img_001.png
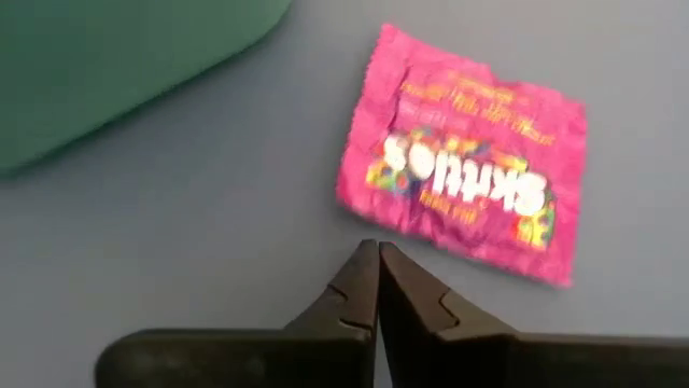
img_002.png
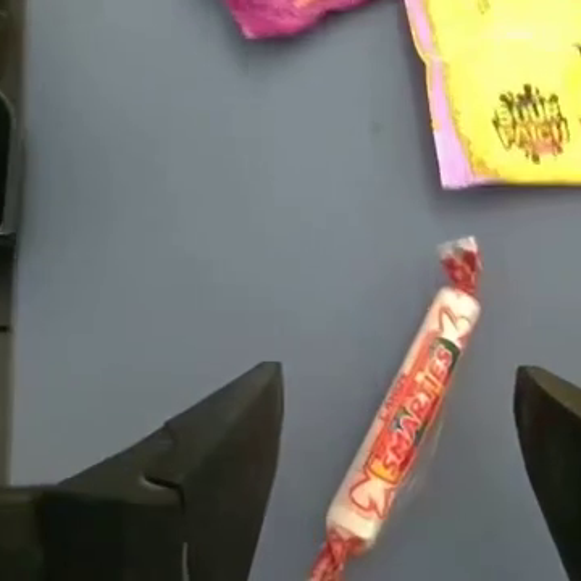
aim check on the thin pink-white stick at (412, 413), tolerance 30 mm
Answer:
Yes
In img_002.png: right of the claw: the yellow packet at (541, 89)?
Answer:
Yes
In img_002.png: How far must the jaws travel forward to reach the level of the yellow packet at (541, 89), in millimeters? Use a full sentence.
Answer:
The approach depth from the fingertips to the yellow packet at (541, 89) is about 73 mm.
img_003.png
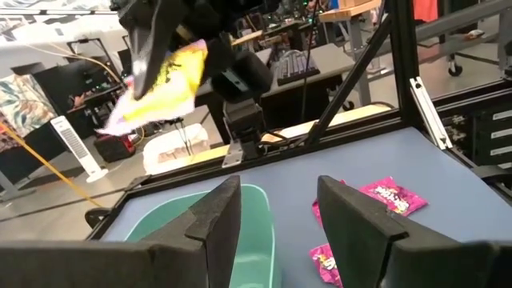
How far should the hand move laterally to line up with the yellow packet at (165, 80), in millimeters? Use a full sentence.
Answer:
Lining my fingers up with the yellow packet at (165, 80) takes a sideways move of 76 mm to the left.
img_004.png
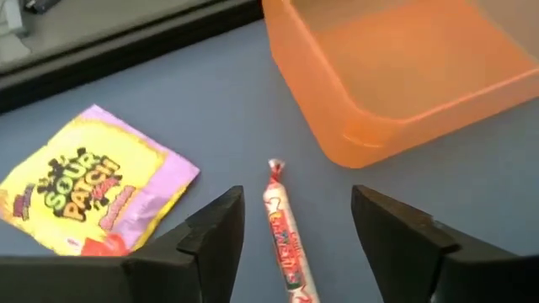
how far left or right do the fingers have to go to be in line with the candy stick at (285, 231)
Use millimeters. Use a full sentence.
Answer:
The arm's lateral step to align the jaws with the candy stick at (285, 231) is 3 mm to the left.
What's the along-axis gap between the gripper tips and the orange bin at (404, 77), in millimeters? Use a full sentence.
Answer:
The fingertips would draw even with the orange bin at (404, 77) after a forward move of 90 mm.
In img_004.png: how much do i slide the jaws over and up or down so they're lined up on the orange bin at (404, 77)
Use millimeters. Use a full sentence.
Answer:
The horizontal and vertical correction to target the orange bin at (404, 77) is 77 mm to the right and 42 mm up.
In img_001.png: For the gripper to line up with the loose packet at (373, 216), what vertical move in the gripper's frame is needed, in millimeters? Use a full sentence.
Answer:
The TCP, moving up or down in the tool frame to center on the loose packet at (373, 216), needs to go 12 mm up.
